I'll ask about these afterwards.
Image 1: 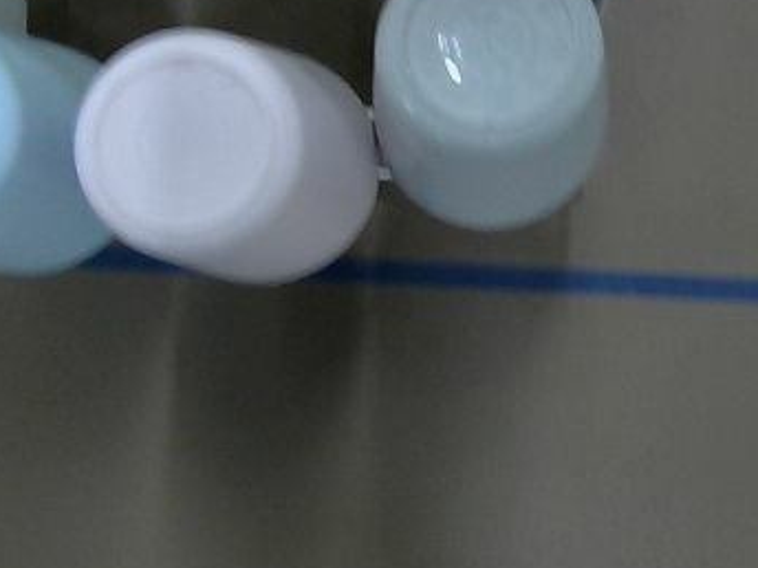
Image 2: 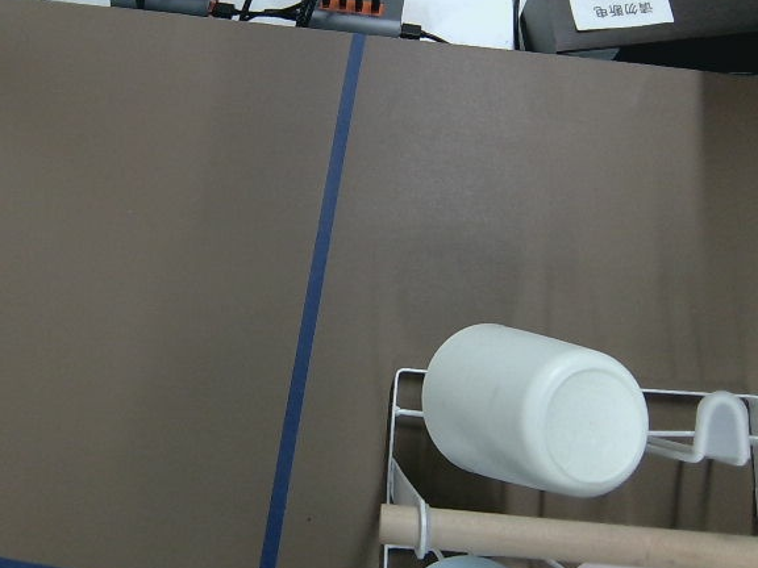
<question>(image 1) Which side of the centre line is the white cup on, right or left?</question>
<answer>left</answer>
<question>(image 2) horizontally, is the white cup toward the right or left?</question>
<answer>right</answer>
